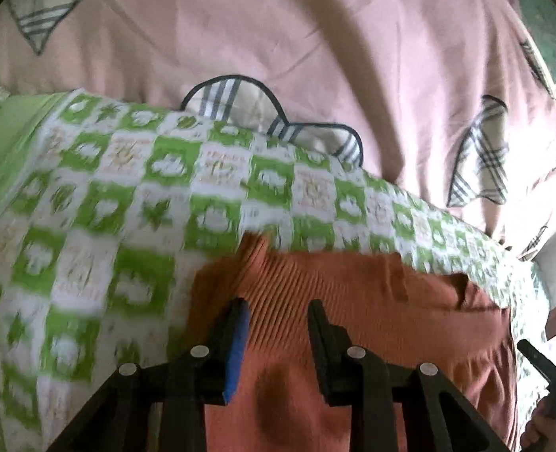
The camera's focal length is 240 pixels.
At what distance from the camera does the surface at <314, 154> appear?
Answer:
~24.0 cm
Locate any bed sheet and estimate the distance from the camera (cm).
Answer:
<124, 214>, 14.7 cm
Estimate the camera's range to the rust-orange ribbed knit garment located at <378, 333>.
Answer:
~16.5 cm
